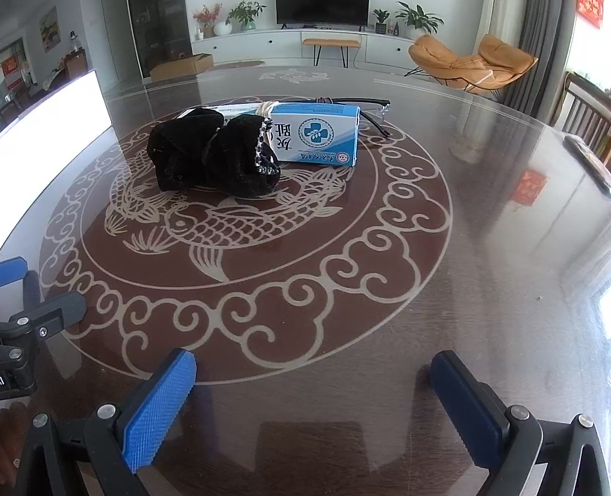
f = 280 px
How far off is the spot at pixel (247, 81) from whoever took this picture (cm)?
Roughly 38.4 cm.
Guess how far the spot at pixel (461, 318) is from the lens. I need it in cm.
The depth is 12.3 cm.
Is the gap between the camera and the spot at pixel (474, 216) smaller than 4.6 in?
no
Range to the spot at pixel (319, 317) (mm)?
I'd say 126 mm.
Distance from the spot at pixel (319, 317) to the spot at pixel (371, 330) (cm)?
Around 2.5 cm.
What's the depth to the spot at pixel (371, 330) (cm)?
Its depth is about 12.2 cm.
